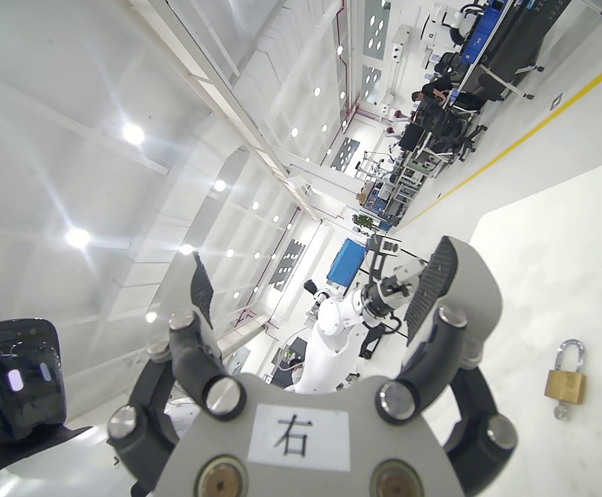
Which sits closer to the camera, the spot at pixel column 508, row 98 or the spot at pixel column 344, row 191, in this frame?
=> It's the spot at pixel column 508, row 98.
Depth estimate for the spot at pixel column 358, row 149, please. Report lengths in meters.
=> The depth is 6.89 m.
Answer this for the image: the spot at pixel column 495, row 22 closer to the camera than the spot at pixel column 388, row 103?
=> Yes.
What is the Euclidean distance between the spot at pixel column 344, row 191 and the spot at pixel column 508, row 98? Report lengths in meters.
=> Around 3.50 m, point to point.
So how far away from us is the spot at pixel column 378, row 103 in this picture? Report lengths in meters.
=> 6.78 m.
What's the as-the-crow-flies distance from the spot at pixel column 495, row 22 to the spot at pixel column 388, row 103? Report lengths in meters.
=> About 5.19 m.
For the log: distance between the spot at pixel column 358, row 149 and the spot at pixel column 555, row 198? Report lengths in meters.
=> The distance is about 7.24 m.
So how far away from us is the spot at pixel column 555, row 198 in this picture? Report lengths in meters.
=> That's 0.40 m.
